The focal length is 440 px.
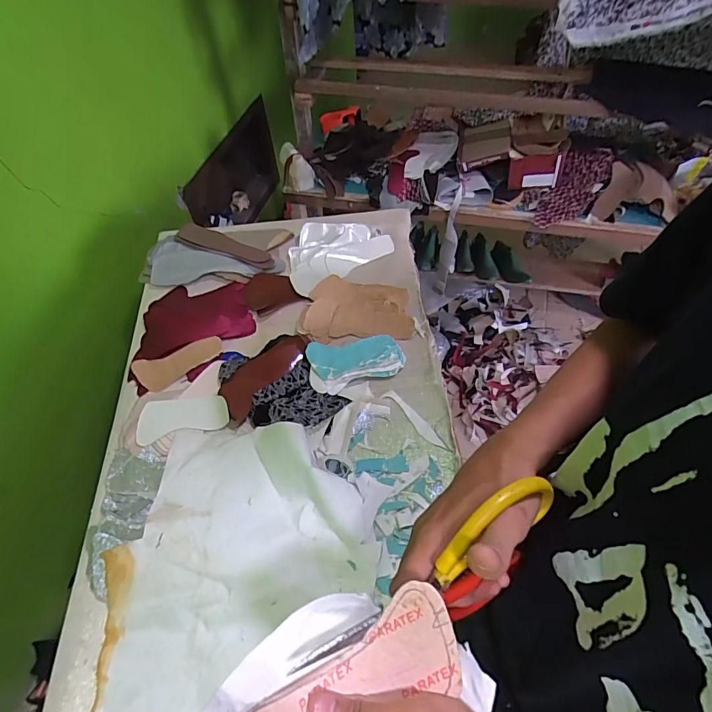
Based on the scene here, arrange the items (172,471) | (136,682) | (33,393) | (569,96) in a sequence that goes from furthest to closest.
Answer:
(569,96), (33,393), (172,471), (136,682)

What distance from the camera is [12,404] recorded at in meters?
1.068

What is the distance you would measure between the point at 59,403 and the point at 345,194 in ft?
3.201

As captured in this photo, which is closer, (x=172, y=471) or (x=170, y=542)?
(x=170, y=542)

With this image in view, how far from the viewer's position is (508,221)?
128.6cm

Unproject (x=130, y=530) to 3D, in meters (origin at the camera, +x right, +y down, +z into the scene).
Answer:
(-0.341, 0.263, 0.659)

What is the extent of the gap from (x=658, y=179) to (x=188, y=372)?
4.306 feet

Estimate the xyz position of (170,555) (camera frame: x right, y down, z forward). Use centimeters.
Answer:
(-26.8, 28.8, 62.8)

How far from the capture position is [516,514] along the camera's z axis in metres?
0.282

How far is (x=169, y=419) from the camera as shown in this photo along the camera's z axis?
0.755m

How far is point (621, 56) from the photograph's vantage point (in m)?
1.139

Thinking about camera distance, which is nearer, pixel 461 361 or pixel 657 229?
pixel 657 229

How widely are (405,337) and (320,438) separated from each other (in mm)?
278

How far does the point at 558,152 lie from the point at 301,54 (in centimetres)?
72.6

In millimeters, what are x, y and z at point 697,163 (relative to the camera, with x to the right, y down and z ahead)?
(961, -541, 1230)

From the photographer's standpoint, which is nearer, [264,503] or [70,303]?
[264,503]

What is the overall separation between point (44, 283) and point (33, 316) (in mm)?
87

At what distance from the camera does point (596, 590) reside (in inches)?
10.25

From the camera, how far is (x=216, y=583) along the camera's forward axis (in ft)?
2.009

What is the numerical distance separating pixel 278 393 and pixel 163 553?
0.989 feet

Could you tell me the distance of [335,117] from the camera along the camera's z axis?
1.459 m

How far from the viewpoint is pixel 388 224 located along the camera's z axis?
1.048 meters

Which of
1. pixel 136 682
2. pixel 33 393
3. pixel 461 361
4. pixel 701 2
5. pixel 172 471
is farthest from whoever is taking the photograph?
pixel 461 361
